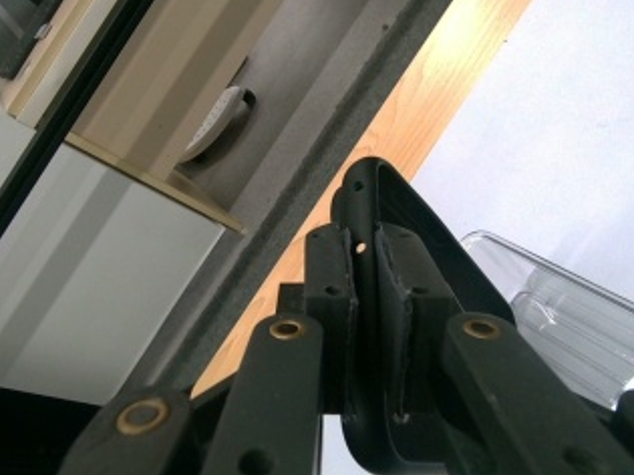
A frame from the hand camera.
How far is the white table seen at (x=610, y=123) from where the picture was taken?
Roughly 9.9 inches

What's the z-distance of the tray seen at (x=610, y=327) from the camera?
Roughly 8.4 inches

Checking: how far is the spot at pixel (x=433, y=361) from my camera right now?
Roughly 3.1 inches

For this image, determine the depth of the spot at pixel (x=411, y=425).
Roughly 3.3 inches

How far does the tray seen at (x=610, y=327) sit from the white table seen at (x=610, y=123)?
Roughly 4.7 inches

